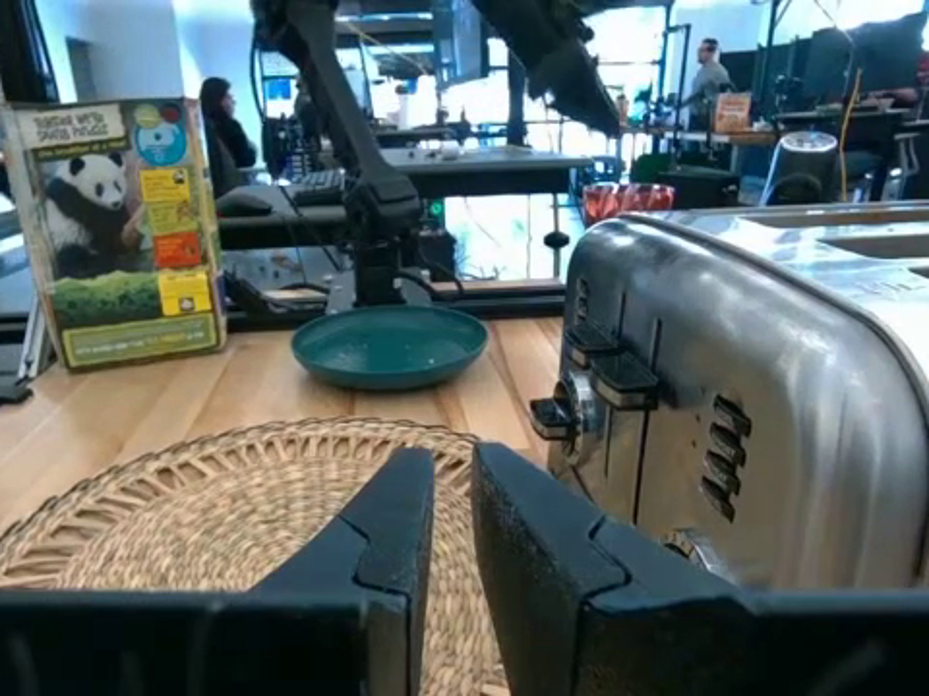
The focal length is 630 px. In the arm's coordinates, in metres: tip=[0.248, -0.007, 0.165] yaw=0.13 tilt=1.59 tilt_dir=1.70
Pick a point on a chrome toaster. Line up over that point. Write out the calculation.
Chrome toaster: pixel (779, 418)
Going straight down, the gripper lands: below the picture
Gap right in the picture ≈ 0.101 m
Gap up in the picture ≈ 0.068 m
Picture right, in the arm's axes = (cos(yaw), sin(yaw)) = (cos(0.13), sin(0.13)) = (0.992, 0.130)
Picture up, in the arm's axes = (-sin(yaw), cos(yaw)) = (-0.130, 0.992)
Move = gap right × picture right + gap up × picture up = 0.101 × (0.992, 0.130) + 0.068 × (-0.130, 0.992) = (0.091, 0.081) m
Goal = tip + move = (0.248, -0.007) + (0.091, 0.081) = (0.339, 0.074) m
Distance to move = √(0.091² + 0.081²) = 0.122 m
Lined up before the move (within 0.02 m)? 0.122 ≥ 0.02, so no
